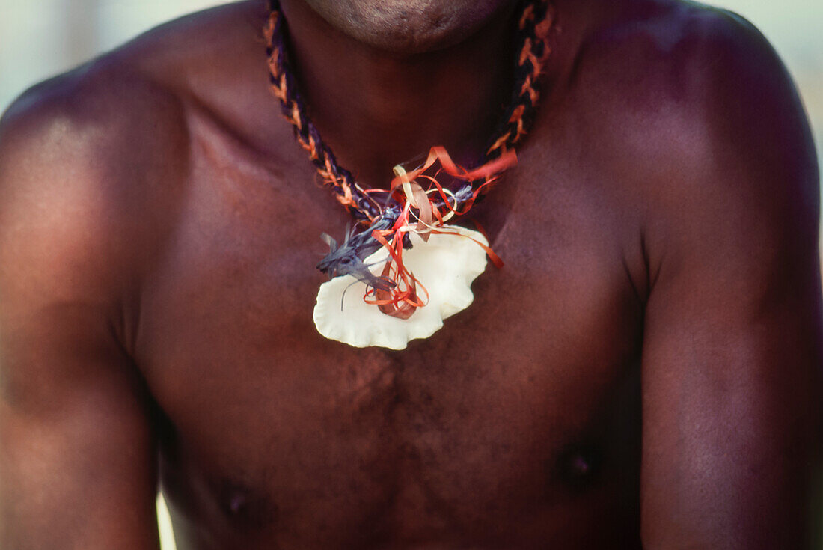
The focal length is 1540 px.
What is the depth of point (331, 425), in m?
0.928
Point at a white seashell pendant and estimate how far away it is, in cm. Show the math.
Pixel: (428, 269)
Edge pixels: (321, 333), (487, 244)
Size in pixels = √((487 − 321)² + (333 − 244)²) = 188 px
Physical size ≈ 10.3 cm
Distance = focal length × physical size / size in pixels = 1540 × 10.3 / 188 = 84.4 cm
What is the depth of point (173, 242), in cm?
92.9
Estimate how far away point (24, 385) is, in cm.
92.7
